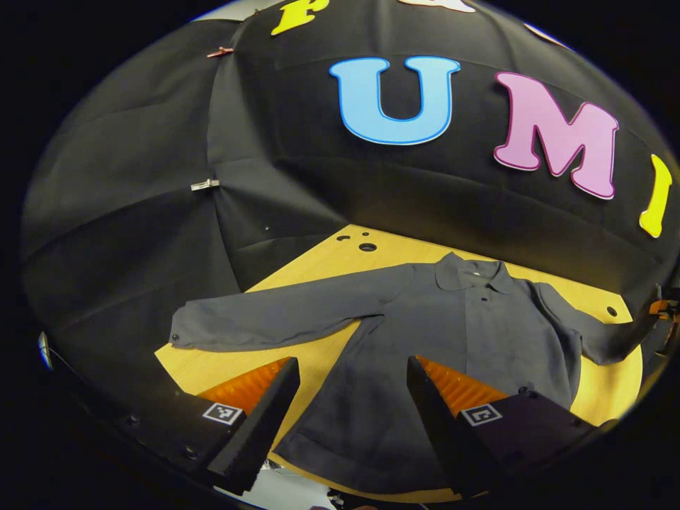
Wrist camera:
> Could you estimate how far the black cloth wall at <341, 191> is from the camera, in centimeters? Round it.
69 cm
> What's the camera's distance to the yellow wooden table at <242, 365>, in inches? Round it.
11 in
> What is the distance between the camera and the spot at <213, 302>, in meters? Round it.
0.41 m
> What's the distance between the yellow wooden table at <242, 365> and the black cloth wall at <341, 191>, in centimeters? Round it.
60 cm
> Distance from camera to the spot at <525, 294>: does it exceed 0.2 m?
yes
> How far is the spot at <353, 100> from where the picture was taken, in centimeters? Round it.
45 cm
